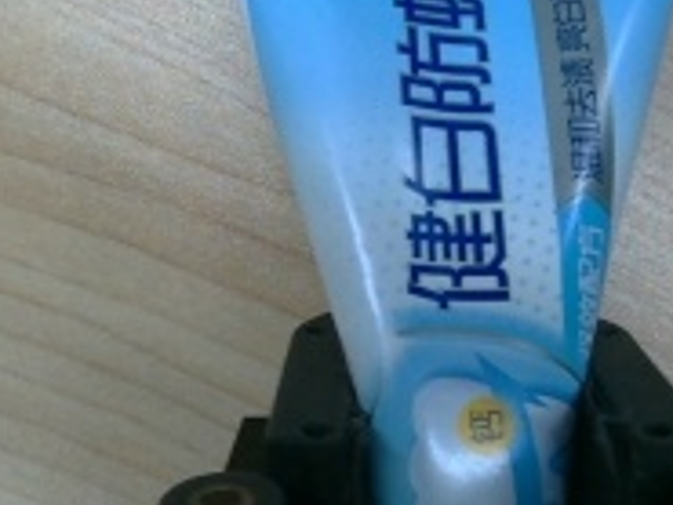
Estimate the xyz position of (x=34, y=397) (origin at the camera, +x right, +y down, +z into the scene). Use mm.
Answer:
(-44, 22, 118)

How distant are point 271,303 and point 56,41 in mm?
48

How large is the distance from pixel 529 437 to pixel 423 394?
0.036ft

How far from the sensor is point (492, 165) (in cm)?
7.7

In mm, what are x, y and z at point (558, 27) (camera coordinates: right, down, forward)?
(22, -22, 78)

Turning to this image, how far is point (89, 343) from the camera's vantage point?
11.8 centimetres

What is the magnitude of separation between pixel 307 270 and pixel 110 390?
3.4 cm

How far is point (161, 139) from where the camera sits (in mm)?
117

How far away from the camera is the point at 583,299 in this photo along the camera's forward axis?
0.08 meters

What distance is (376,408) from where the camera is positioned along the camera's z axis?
7.7 centimetres

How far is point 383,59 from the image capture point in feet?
0.26

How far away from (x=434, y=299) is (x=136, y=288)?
0.06 meters

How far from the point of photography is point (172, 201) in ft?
0.38

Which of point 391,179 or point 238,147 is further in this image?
point 238,147

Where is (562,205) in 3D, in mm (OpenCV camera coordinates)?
(22, -5, 77)

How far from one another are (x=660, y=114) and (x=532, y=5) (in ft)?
0.14

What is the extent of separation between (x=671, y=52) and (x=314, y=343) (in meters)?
0.07

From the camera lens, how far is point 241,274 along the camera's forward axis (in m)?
0.12

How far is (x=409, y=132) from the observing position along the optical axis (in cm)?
7.8

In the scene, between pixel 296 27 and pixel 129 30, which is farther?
pixel 129 30

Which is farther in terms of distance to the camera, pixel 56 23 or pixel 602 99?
pixel 56 23
